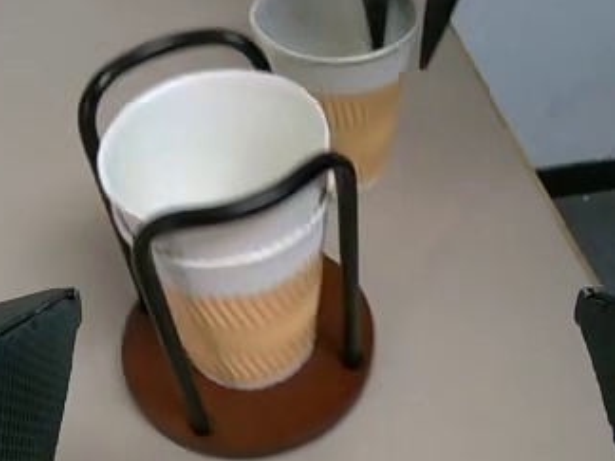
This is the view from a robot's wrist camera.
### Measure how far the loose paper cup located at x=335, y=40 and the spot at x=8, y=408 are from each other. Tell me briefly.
Straight line: 307 mm.

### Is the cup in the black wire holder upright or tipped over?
Upright

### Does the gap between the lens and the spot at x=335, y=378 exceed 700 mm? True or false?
False.

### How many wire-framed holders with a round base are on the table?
One

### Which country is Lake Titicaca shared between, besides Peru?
Lake Titicaca is shared between Peru and Bolivia.

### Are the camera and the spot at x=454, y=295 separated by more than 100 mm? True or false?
True.

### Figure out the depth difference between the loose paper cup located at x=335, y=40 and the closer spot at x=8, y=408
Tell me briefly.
284 mm farther.

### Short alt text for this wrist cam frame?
Paper cups and a cup holder on a table

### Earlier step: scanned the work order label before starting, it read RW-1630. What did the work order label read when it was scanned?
The work order label read RW-1630.

